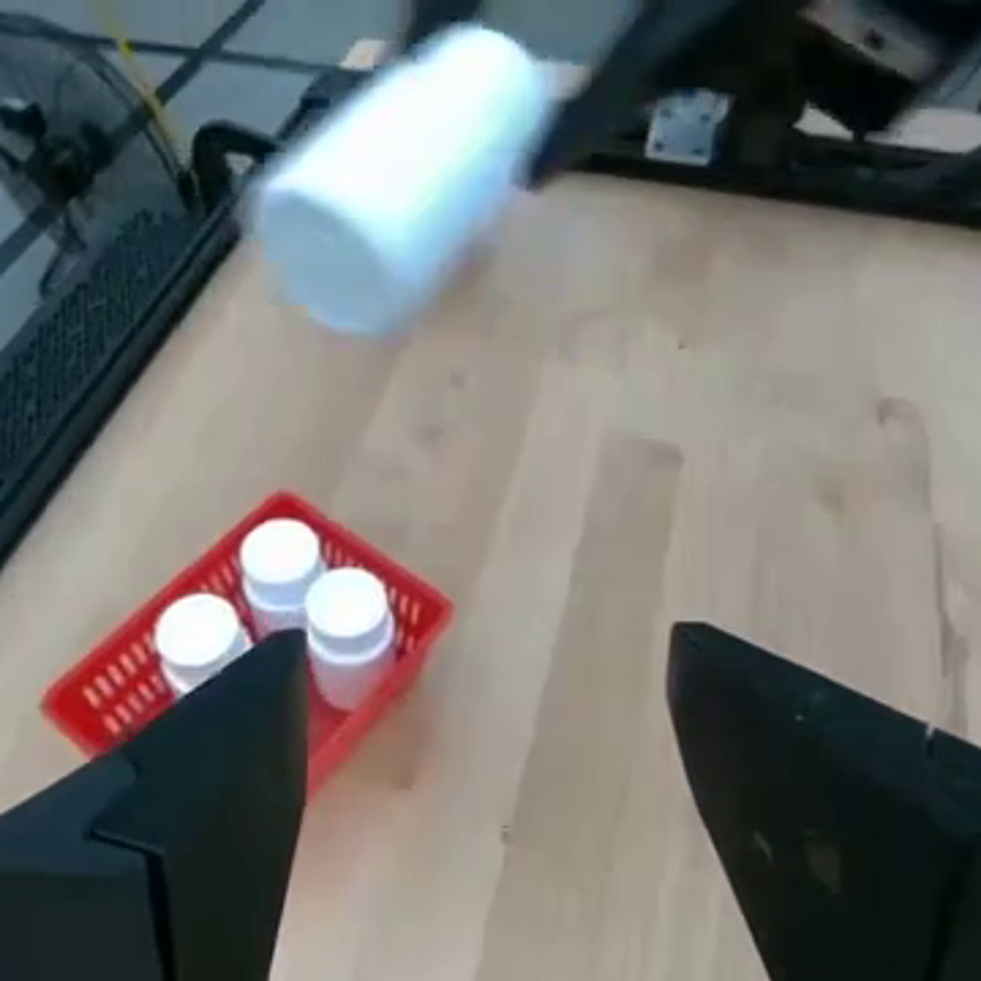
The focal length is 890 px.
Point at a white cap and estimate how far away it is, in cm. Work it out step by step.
Location: (197, 636)
Endpoints: (162, 653), (236, 612)
Apparent size = sqrt((236 - 162)^2 + (653 - 612)^2) = 85 px
Actual size ≈ 3.5 cm
Depth = focal length * actual size / apparent size = 890 * 3.5 / 85 = 36.6 cm
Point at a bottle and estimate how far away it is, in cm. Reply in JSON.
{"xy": [350, 625], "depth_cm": 37.3}
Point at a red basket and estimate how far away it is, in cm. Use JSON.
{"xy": [107, 696], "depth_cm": 39.8}
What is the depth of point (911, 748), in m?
0.071
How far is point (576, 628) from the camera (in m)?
0.452
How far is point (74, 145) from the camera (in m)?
1.659
